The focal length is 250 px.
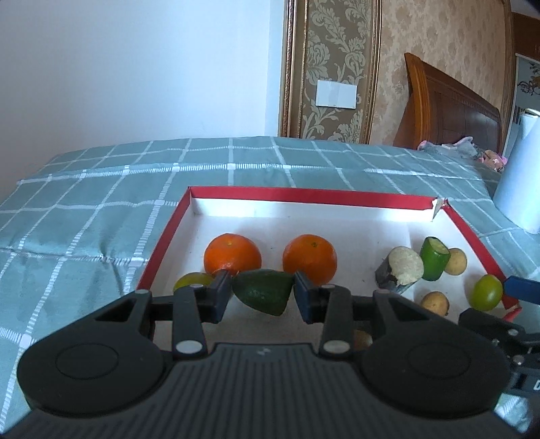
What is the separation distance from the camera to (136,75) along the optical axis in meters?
0.60

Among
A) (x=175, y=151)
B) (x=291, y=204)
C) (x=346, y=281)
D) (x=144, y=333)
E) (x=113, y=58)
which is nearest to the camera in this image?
(x=144, y=333)

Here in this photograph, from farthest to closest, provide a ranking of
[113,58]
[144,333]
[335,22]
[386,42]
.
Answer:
1. [386,42]
2. [335,22]
3. [113,58]
4. [144,333]

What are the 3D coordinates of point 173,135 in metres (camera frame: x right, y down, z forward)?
(-0.286, -0.252, 0.747)

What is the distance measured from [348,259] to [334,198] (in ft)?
0.25

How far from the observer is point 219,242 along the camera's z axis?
0.623ft

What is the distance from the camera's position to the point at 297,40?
0.62 m

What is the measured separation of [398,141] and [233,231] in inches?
42.90

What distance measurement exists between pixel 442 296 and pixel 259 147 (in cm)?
41.8

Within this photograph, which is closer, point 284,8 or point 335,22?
point 284,8

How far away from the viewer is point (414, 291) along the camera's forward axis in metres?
0.19

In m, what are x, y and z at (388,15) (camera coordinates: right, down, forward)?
(0.531, -0.839, 0.716)

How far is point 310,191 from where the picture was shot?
10.80 inches

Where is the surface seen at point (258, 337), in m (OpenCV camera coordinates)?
(-0.003, 0.086, 0.159)

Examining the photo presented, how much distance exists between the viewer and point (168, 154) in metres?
0.45

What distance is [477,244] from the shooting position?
20.4cm

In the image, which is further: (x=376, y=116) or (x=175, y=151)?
(x=376, y=116)

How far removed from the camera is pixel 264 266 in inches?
8.54

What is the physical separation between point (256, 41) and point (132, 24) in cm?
40.0

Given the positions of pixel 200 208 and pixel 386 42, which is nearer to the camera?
pixel 200 208

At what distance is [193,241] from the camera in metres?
0.24

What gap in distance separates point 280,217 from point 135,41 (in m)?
0.70

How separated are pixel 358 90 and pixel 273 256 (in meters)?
0.83
